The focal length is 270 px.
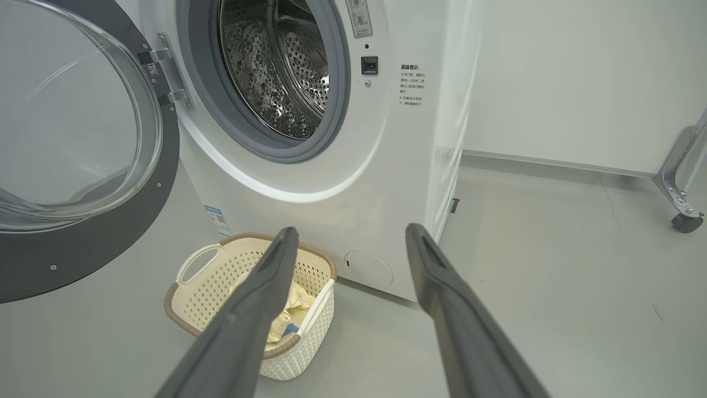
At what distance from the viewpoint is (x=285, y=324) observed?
0.47 metres

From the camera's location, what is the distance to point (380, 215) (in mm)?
456

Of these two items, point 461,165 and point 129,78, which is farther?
point 461,165

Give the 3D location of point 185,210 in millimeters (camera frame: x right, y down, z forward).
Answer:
(-578, 40, 954)

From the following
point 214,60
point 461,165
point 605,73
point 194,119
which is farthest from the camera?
point 461,165

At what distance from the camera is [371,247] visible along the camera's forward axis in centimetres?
51.2

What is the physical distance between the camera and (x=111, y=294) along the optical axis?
66.9 centimetres

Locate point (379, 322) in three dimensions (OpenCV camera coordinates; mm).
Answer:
(55, 249, 553)

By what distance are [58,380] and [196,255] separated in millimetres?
371

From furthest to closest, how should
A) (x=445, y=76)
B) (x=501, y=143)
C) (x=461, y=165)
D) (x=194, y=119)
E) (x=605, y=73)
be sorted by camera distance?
(x=461, y=165)
(x=501, y=143)
(x=605, y=73)
(x=194, y=119)
(x=445, y=76)

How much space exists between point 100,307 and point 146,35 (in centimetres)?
62.4

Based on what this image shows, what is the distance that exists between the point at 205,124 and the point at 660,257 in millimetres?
1068

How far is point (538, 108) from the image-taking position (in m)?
0.82

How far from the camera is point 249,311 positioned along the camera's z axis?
7.2cm

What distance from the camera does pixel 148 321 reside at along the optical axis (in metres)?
0.60

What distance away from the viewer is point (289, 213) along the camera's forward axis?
0.56 meters

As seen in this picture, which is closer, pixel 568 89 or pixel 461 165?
pixel 568 89

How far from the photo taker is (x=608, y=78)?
0.71m

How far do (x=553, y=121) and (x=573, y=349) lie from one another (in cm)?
64.7

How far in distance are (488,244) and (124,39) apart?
84.7 cm

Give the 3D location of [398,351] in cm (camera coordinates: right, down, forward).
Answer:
(8.5, 28.0, 50.2)

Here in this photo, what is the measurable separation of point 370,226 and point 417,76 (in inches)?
10.07

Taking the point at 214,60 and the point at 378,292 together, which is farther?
the point at 378,292
